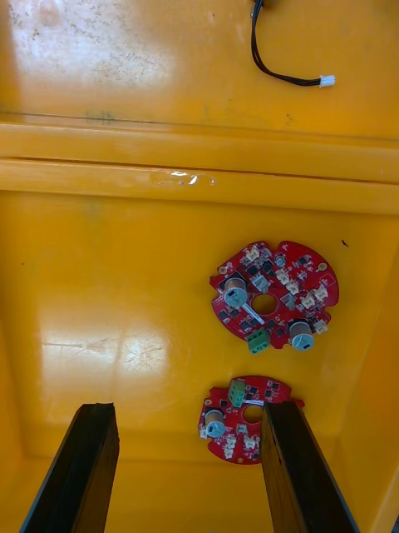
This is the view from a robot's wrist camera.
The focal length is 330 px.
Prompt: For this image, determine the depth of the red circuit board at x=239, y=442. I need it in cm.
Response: The red circuit board at x=239, y=442 sits about 28.9 cm away.

